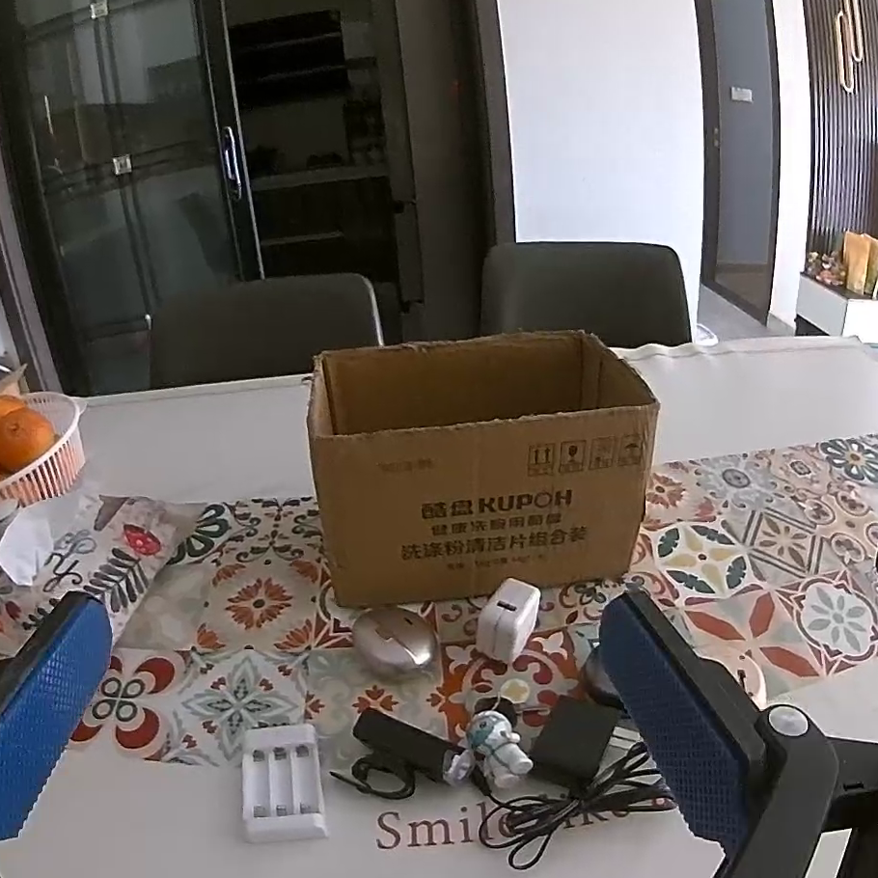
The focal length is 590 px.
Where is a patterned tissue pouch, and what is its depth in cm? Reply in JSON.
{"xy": [93, 555], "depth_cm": 43.0}
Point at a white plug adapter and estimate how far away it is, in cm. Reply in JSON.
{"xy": [507, 617], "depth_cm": 35.8}
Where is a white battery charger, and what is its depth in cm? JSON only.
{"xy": [281, 781], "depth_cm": 30.9}
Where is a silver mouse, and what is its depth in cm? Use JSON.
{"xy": [396, 641], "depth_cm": 37.3}
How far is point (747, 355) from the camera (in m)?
0.743
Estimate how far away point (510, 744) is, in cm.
29.5
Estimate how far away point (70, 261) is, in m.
1.697
